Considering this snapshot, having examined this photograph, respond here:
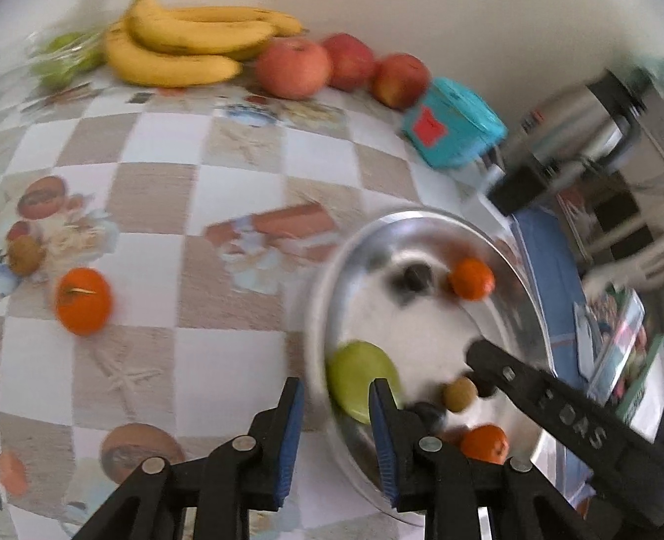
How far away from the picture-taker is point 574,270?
1.292ft

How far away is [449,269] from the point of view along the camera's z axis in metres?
0.252

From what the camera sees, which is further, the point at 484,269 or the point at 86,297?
the point at 484,269

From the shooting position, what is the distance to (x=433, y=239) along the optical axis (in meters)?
0.239

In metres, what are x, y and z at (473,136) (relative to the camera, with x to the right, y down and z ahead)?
(0.142, -0.141, 0.266)

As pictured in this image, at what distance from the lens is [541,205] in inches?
16.39

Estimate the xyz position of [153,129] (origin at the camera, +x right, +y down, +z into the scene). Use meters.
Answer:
(-0.146, -0.122, 0.202)

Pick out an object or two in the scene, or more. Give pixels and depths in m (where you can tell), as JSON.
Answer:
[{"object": "checked tablecloth", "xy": [210, 334], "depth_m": 0.161}, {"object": "stalk", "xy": [82, 291], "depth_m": 0.114}, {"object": "brown kiwi-like fruit", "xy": [25, 255]}, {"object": "green oval mango", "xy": [363, 379]}, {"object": "wall yellow bananas", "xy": [185, 47]}]

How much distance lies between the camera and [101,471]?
101 millimetres

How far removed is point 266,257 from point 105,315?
0.349 ft

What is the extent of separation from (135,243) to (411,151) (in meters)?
0.283

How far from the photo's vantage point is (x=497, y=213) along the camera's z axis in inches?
11.13

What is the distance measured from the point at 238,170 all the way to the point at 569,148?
429 millimetres

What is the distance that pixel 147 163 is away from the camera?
189 millimetres

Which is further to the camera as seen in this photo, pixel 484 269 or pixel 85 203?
pixel 484 269

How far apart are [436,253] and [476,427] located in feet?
0.471

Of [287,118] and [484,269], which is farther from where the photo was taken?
[287,118]

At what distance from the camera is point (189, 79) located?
22.5 centimetres
